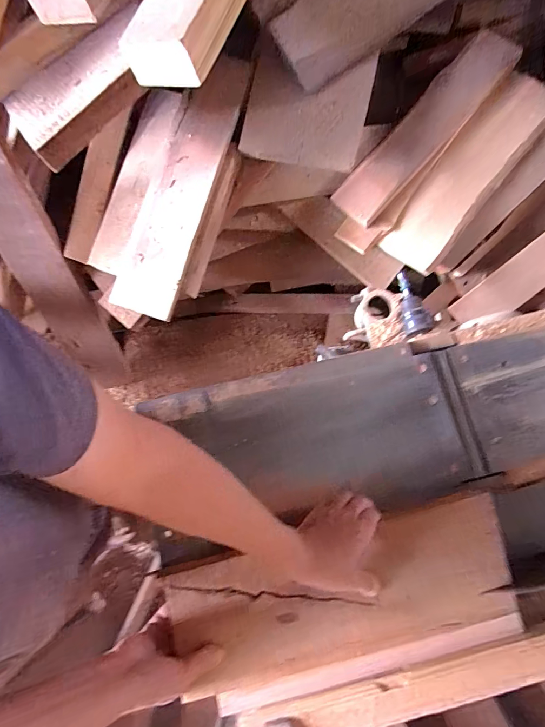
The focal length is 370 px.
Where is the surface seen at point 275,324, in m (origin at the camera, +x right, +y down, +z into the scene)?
(0.010, -0.134, 1.280)

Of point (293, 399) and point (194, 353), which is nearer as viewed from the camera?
point (293, 399)

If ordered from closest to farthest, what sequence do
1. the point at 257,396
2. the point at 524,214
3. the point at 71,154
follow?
the point at 257,396
the point at 71,154
the point at 524,214

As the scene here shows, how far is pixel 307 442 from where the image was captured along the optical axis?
599 mm

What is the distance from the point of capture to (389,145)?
0.984 meters

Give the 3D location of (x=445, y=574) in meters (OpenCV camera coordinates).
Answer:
(0.226, 0.276, 0.488)

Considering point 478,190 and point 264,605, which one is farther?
point 478,190

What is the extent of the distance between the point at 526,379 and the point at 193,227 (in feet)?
2.385

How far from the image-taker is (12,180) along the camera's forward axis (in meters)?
0.846

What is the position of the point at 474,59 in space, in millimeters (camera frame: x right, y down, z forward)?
(528, -794, 977)

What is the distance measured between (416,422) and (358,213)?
0.621 meters

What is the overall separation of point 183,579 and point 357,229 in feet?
2.892

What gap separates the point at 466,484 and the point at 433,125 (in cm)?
90.6

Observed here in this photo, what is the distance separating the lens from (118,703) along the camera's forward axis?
394 millimetres

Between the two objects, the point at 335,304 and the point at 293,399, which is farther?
the point at 335,304

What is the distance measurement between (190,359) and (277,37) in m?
0.891

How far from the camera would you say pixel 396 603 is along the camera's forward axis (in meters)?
0.482

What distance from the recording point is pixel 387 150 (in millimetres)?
987

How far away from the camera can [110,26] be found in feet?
2.217

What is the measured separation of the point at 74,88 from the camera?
0.688m

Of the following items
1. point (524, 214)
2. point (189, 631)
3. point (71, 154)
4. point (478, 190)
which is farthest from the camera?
point (524, 214)

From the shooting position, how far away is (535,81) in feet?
3.177

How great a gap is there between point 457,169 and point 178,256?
75.6 centimetres
